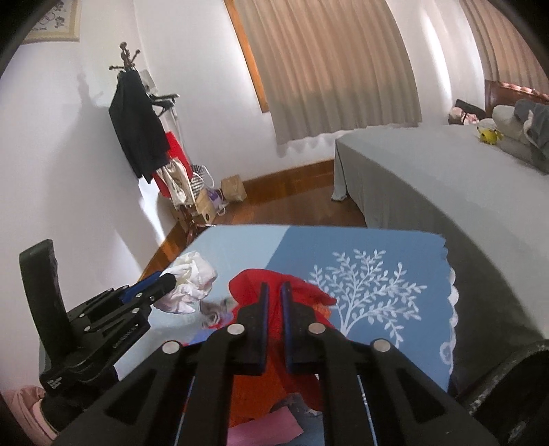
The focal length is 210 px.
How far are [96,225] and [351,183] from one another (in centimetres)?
170.0

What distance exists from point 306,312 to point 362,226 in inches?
50.49

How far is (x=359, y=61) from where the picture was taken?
141.3 centimetres

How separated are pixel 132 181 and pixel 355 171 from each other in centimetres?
156.1

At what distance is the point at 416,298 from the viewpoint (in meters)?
0.236

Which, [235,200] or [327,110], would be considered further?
[235,200]

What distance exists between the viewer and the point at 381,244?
347mm

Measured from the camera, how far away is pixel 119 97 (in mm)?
852

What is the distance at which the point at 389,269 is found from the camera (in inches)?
11.70

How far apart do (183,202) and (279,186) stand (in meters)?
1.118

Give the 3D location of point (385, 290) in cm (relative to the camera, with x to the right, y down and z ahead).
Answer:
(16.1, 8.2, 27.0)

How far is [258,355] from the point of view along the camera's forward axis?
0.229 ft

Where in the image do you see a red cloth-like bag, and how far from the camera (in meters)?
[247, 285], 0.143 meters

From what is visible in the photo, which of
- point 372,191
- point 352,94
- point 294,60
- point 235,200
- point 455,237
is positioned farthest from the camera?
point 235,200

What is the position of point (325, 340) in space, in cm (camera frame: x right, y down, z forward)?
(1.9, 4.1, 7.2)

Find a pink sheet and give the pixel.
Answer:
[264, 429]

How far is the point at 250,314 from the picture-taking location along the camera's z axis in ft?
0.306

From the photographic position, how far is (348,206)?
4.940 feet

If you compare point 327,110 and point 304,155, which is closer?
point 327,110
